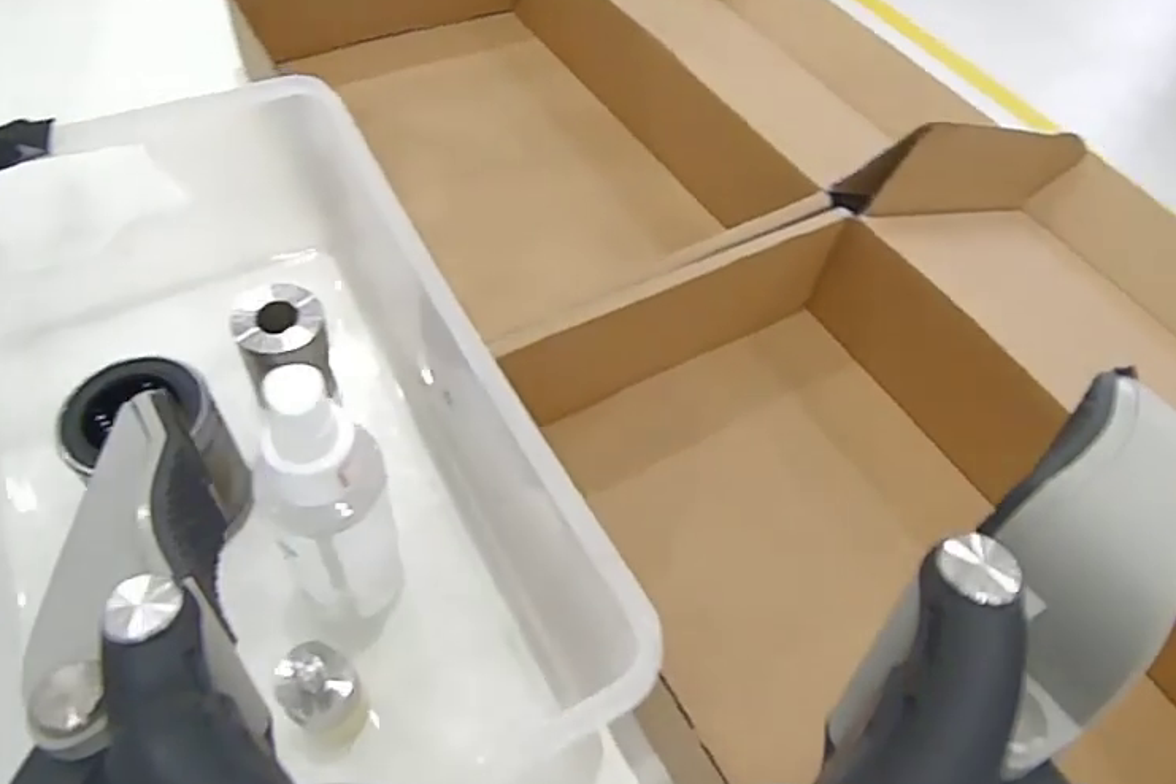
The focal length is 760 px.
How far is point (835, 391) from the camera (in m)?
0.392
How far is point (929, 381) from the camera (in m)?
0.371
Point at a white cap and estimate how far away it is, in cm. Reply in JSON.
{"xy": [307, 426], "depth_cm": 20.6}
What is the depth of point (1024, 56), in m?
1.813
